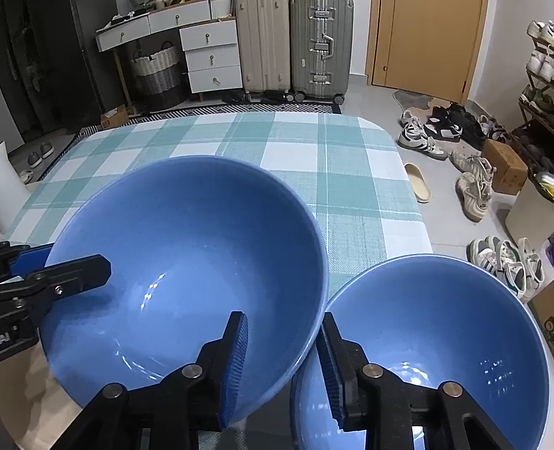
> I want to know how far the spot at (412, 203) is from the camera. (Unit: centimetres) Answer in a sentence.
The spot at (412, 203) sits 35.0 centimetres from the camera.
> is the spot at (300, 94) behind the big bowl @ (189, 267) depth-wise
yep
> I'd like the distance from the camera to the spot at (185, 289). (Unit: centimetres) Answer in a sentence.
Measured from the camera, the spot at (185, 289) is 17.4 centimetres away.
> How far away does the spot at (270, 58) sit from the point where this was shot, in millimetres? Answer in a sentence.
The depth of the spot at (270, 58) is 1586 millimetres.
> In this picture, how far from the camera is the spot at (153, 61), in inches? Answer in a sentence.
The camera sees the spot at (153, 61) at a depth of 64.8 inches.
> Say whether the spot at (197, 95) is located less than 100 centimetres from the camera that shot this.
nope
